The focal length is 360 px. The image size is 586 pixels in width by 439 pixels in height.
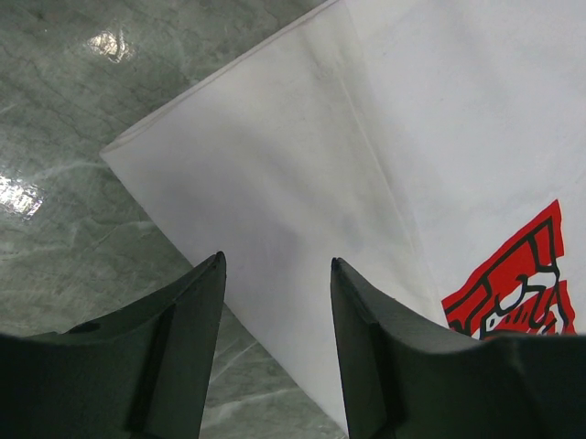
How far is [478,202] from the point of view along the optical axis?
25.8cm

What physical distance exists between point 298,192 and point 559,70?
214 mm

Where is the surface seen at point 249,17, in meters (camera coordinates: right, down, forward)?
(-0.019, -0.090, 0.156)

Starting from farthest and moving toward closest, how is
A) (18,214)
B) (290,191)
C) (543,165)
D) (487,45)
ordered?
(543,165) → (487,45) → (290,191) → (18,214)

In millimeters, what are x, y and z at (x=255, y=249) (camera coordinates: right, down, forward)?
(-20, 15, 194)

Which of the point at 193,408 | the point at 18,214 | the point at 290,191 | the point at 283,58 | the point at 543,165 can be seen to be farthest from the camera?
the point at 543,165

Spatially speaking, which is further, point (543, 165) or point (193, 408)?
point (543, 165)

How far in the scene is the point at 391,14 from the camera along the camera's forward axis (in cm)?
18.3

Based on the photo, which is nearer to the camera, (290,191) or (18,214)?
(18,214)

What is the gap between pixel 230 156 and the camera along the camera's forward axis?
0.172 meters

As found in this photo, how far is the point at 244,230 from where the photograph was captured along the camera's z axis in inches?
7.39

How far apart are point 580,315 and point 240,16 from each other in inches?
17.58

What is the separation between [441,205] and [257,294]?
0.452 feet

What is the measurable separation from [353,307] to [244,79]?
117 millimetres

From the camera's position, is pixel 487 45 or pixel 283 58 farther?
pixel 487 45

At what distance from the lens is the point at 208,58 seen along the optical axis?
6.09 inches

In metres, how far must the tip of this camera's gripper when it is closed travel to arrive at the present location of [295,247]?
0.056

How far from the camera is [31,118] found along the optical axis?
136mm

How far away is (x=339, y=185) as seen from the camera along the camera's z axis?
0.203 meters

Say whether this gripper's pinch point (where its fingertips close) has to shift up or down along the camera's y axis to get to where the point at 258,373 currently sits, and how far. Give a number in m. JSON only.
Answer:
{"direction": "down", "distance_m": 0.077}

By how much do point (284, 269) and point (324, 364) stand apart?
0.277 ft

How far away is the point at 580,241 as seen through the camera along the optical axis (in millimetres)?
338

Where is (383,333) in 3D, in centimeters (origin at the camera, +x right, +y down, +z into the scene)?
(1.9, 2.3, 7.4)

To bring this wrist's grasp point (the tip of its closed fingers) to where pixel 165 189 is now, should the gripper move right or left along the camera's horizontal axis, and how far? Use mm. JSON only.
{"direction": "left", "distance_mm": 52}

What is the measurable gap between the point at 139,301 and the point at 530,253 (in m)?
0.326

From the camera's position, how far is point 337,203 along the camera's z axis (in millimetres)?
206

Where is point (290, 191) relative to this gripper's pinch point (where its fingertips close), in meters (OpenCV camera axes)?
(0.005, -0.034, 0.043)
